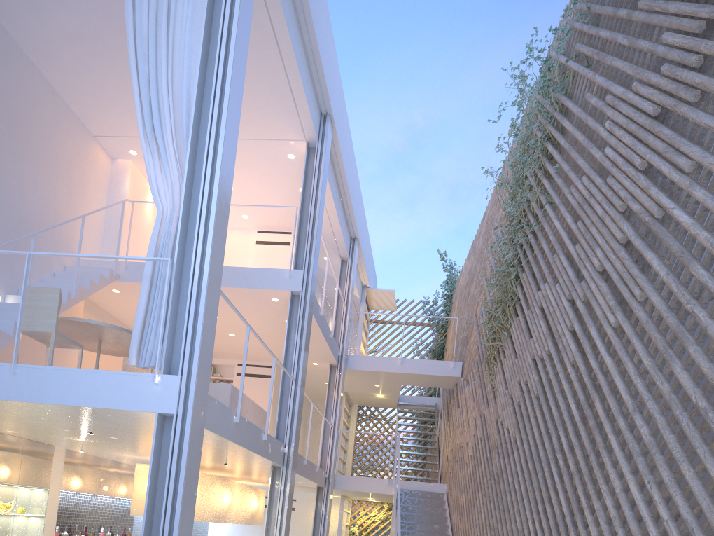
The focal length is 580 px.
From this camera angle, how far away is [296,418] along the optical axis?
4.19 metres

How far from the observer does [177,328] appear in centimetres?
262

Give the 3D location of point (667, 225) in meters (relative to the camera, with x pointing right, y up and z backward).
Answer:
(1.08, 0.13, -2.23)

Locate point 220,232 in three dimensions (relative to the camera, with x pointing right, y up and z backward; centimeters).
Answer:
(-60, 14, -278)

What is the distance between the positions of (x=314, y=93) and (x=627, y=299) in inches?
130

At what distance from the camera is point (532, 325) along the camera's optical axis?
3.53 metres

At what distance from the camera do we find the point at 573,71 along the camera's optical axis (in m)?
3.92

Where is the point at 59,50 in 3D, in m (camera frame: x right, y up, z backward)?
(-1.94, 1.31, -4.59)

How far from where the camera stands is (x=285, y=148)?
522 centimetres

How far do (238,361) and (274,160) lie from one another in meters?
2.22

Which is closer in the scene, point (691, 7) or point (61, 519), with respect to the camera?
point (691, 7)

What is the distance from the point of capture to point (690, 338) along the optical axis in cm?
171

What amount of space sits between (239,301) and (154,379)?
251cm

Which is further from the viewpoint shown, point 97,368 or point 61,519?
point 61,519

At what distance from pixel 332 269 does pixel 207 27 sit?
2.81 meters

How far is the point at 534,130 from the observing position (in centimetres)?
413

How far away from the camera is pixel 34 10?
4325 mm

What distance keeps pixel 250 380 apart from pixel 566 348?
4.32 m

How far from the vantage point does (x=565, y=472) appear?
7.97ft

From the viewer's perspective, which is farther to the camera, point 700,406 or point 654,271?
point 654,271

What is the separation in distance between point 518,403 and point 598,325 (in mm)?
1025

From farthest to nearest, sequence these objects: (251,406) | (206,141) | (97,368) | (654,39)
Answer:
(251,406)
(97,368)
(206,141)
(654,39)

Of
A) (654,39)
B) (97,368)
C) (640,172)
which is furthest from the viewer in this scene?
(97,368)
